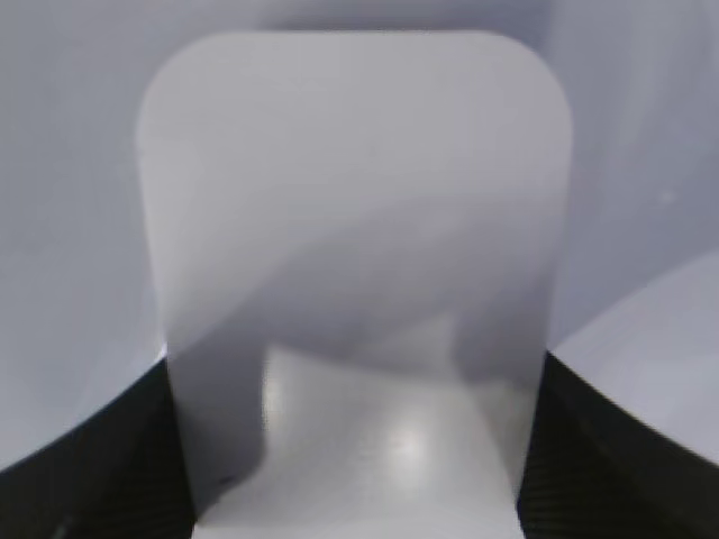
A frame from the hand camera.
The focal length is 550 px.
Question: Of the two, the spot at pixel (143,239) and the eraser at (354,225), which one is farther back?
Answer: The spot at pixel (143,239) is farther.

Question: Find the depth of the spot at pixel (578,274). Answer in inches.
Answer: Maybe 5.2 inches.

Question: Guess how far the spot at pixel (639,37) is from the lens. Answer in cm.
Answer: Roughly 10.8 centimetres.

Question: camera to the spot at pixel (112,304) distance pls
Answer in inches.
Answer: Somewhere near 5.2 inches.

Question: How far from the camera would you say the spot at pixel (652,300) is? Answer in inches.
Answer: Close to 5.4 inches.

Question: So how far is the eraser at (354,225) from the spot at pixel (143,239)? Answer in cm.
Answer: Close to 6.2 centimetres.

